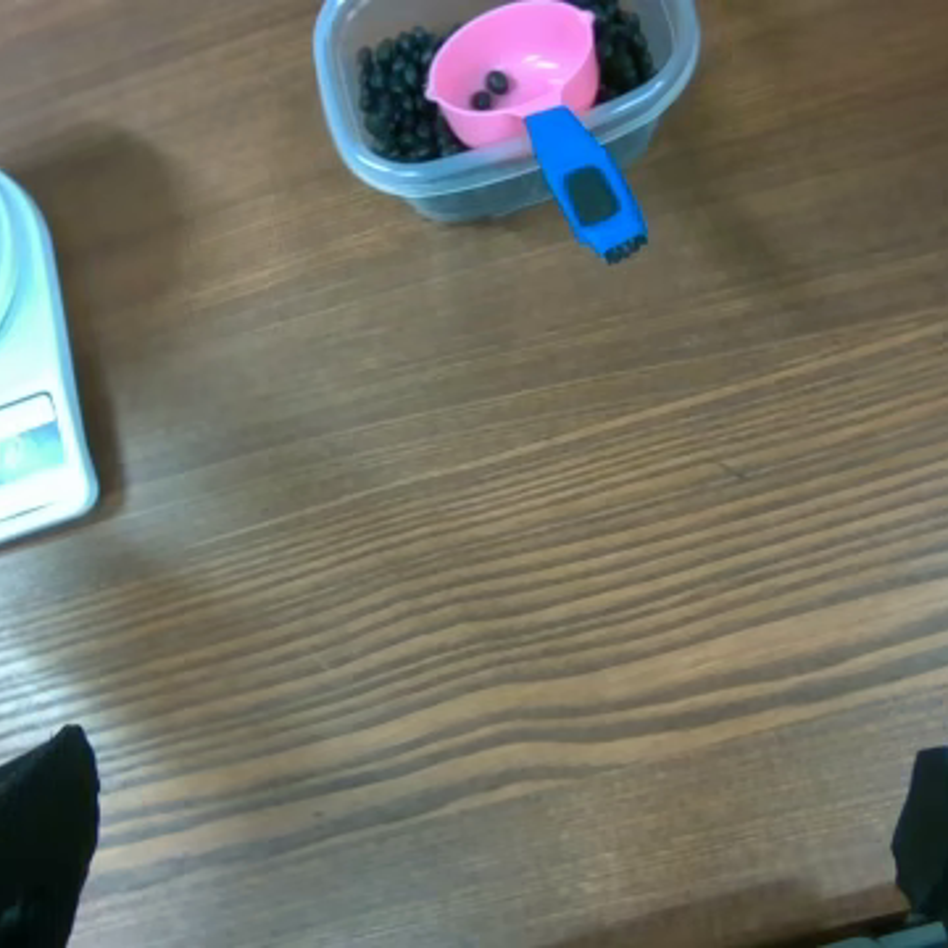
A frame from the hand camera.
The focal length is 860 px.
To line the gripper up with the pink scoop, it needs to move 0.2 inches right.
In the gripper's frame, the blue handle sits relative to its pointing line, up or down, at 1.4 inches up.
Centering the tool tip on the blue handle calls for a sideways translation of 1.0 inches right.
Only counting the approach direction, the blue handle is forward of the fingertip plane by 10.4 inches.
